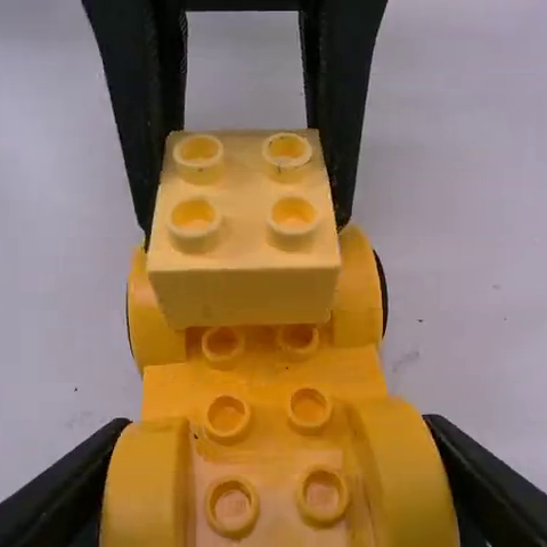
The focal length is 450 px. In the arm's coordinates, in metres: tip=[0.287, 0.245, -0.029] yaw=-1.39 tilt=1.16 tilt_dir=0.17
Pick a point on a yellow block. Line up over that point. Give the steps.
Yellow block: pixel (244, 247)
Spot straight below the gripper: (280, 442)
Gap right in the image ≈ -0.007 m
Gap up in the image ≈ 0.020 m
Image right, in the arm's axes = (cos(yaw), sin(yaw)) = (cos(-1.39), sin(-1.39)) = (0.180, -0.984)
Image up, in the arm's axes = (-sin(yaw), cos(yaw)) = (0.984, 0.180)
Move = gap right * image right + gap up * image up = -0.007 * (0.180, -0.984) + 0.020 * (0.984, 0.180) = (0.018, 0.010) m
Target = tip + move = (0.287, 0.245) + (0.018, 0.010) = (0.305, 0.255) m
Distance to move = sqrt(0.018^2 + 0.010^2) = 0.021 m
Lined up to begin with (within 0.02 m)? 0.021 >= 0.02, so no
